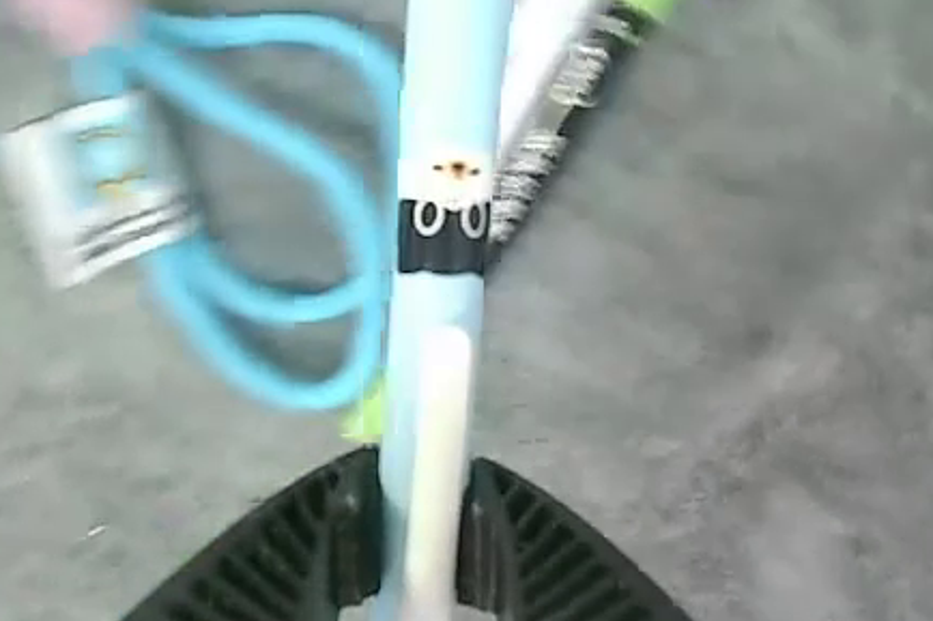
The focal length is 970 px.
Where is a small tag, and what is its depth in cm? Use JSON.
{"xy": [95, 181], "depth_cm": 18.5}
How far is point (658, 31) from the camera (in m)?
0.200
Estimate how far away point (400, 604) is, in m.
0.127
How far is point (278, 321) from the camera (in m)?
0.200
